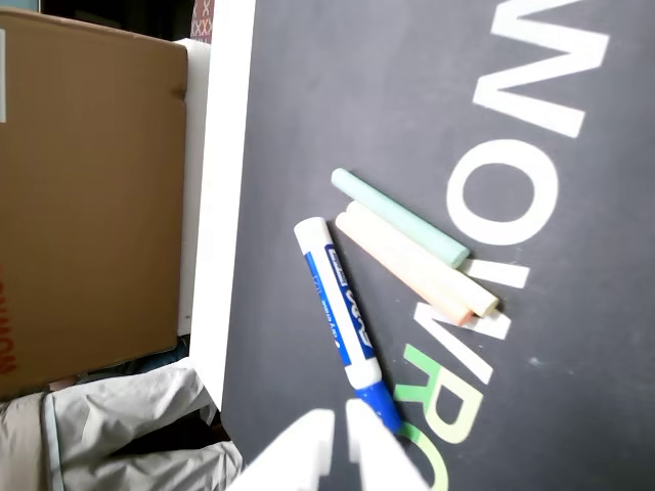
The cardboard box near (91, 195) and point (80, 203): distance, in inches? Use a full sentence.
Taking depth into account, the cardboard box near (91, 195) and point (80, 203) are 0.5 in apart.
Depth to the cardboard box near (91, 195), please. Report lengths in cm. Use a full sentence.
The cardboard box near (91, 195) sits 39.6 cm from the camera.
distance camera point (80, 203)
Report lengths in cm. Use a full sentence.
Point (80, 203) has a depth from the camera of 39.2 cm.
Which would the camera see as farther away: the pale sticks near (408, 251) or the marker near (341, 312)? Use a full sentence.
When the pale sticks near (408, 251) and the marker near (341, 312) are compared by camera distance, the farther is the marker.
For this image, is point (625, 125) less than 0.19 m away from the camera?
Yes.
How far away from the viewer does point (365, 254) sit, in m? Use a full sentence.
In camera coordinates, point (365, 254) has a depth of 0.187 m.
